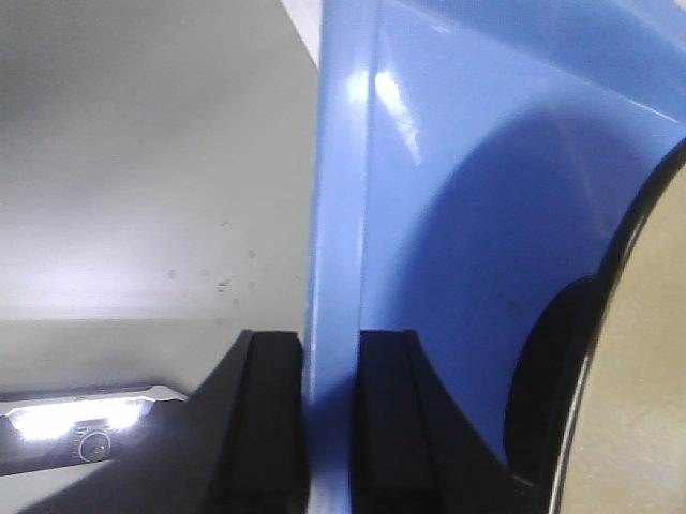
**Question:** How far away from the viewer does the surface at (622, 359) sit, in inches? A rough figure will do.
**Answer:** 7in

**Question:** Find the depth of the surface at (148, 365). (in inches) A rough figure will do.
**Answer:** 41in

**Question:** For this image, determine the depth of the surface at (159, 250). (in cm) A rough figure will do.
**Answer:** 103cm

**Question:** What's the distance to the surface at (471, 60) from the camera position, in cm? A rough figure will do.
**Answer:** 17cm

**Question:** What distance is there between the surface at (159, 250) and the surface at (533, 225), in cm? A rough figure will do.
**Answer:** 93cm

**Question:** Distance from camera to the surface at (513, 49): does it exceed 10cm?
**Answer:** Yes

